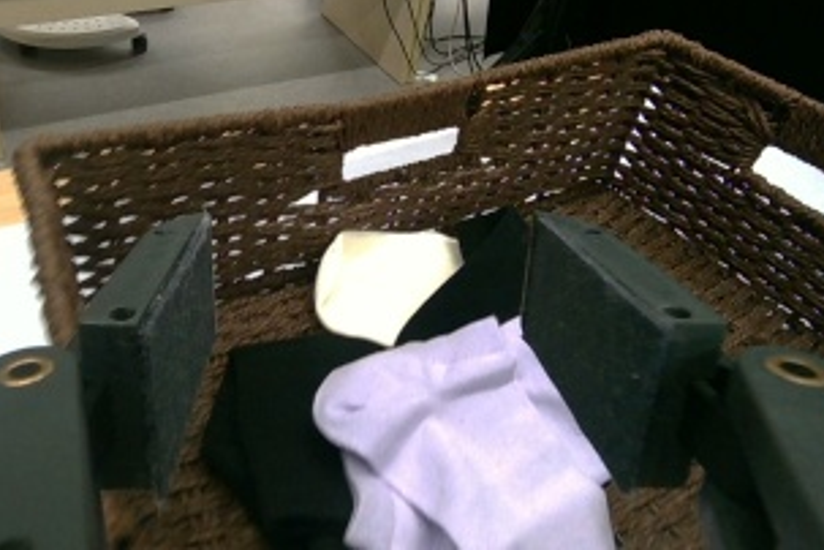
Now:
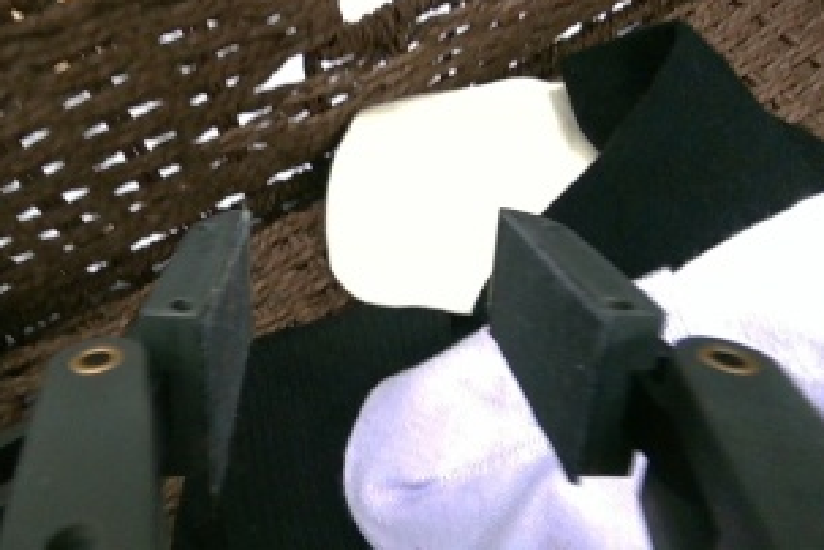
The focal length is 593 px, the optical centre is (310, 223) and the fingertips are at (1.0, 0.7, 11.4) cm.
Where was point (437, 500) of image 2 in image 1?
[365, 413]
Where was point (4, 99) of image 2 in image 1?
[177, 175]
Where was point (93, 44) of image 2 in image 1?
[226, 159]
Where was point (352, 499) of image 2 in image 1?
[317, 414]
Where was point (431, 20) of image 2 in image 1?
[387, 189]
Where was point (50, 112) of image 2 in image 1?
[193, 188]
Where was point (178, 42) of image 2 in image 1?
[262, 168]
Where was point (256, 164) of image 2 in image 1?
[279, 250]
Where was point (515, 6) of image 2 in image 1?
[432, 191]
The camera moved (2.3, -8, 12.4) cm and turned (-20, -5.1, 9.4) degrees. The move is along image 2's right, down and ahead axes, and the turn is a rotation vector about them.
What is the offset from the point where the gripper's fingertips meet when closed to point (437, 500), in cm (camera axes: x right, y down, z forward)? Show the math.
Same point in image 1: (365, 413)
Lens distortion: small
Without the rotation = (365, 413) rotated by (20, 5.1, -9.4) degrees = (428, 186)
Shift in y = 186 - 500 = -314 px
Pixels from centre = 186 - 223 = -37 px
Depth = (focal length * move down - pixels from centre * move ahead) / shift = (593 * (-8) - (-37) * 12.4) / (-314) = (-4744 - (-458.8)) / (-314) = -4285.2 / (-314) = 13.6 cm
Right of the camera = (x - centre x) * depth / focal length = (437 - 310) * 13.6 / 593 = 2.9 cm
Down from the camera = (y - centre y) * depth / focal length = (500 - 223) * 13.6 / 593 = 6.4 cm
Offset = (right, down, depth) - fingertips = (2.9, 6.4, 13.6) - (1.0, 0.7, 11.4) = (1.9, 5.7, 2.2) cm
Between the fingers? no
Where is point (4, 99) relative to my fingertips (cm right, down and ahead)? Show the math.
Same point in image 1: (177, 175)
Lens distortion: small
Without the rotation = (177, 175) rotated by (20, 5.1, -9.4) degrees = (198, -24)
Shift in x = 198 - 4 = 194 px
Pixels from centre = 198 - 310 = -112 px
Depth = (focal length * move right - pixels from centre * move ahead) / shift = (593 * 2.3 - (-112) * 12.4) / 194 = (1363.9 - (-1388.8)) / 194 = 2752.7 / 194 = 14.2 cm
Right of the camera = (x - centre x) * depth / focal length = (4 - 310) * 14.2 / 593 = -7.3 cm
Down from the camera = (y - centre y) * depth / focal length = (99 - 223) * 14.2 / 593 = -3.0 cm
Offset = (right, down, depth) - fingertips = (-7.3, -3.0, 14.2) - (1.0, 0.7, 11.4) = (-8.3, -3.7, 2.8) cm
Between the fingers? no
